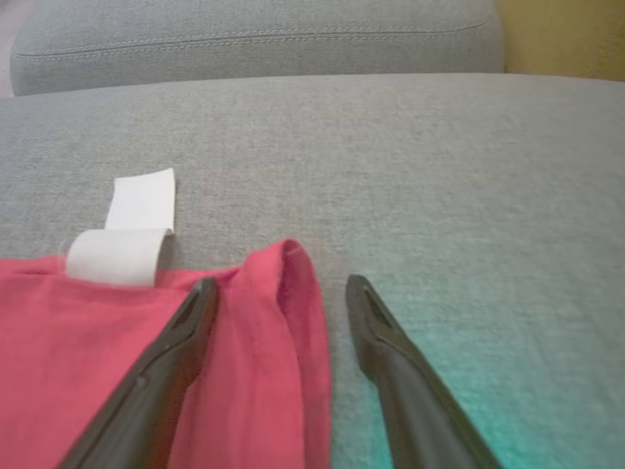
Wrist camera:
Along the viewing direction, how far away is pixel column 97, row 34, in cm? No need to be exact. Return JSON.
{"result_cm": 30}

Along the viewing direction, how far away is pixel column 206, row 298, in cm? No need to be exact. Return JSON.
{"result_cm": 9}

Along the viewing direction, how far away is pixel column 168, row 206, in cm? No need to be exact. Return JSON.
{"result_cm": 12}

